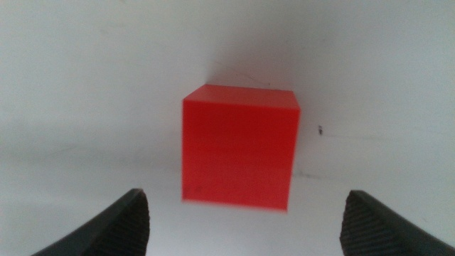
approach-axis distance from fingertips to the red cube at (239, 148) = 0.025 m.
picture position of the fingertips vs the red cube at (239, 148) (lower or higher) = Lower.
